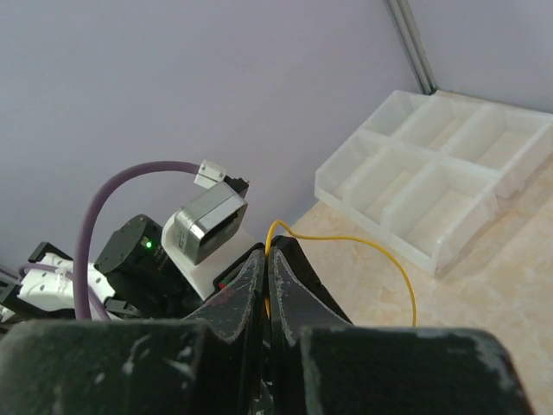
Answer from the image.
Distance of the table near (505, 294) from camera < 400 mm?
No

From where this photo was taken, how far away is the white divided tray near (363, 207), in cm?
74.5 cm

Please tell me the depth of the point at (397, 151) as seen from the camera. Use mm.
704 mm

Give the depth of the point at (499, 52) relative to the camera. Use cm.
64.4 cm

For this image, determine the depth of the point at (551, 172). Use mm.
564 mm

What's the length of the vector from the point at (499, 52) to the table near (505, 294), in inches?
18.2 in

